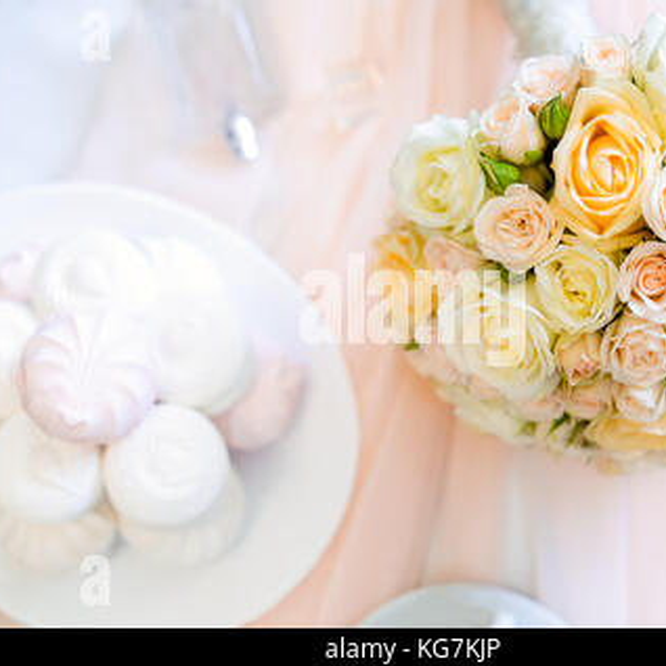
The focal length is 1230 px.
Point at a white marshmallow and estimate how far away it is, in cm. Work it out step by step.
Pixel: (89, 378)
Opposite edges: (24, 401), (149, 354)
Apparent size = √((149 − 24)² + (401 − 354)²) = 134 px
Physical size ≈ 6.5 cm
Depth = focal length × physical size ÷ apparent size = 1230 × 6.5 ÷ 134 = 59.7 cm
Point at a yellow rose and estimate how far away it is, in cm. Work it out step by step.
Pixel: (606, 162)
Opposite edges: (591, 239), (620, 82)
Apparent size = √((620 − 591)² + (239 − 82)²) = 160 px
Physical size ≈ 6.6 cm
Depth = focal length × physical size ÷ apparent size = 1230 × 6.6 ÷ 160 = 50.7 cm
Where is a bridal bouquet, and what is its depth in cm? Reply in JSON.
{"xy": [635, 243], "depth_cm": 51.6}
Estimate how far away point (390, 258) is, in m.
0.599
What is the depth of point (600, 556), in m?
0.722
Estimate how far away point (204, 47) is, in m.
0.807
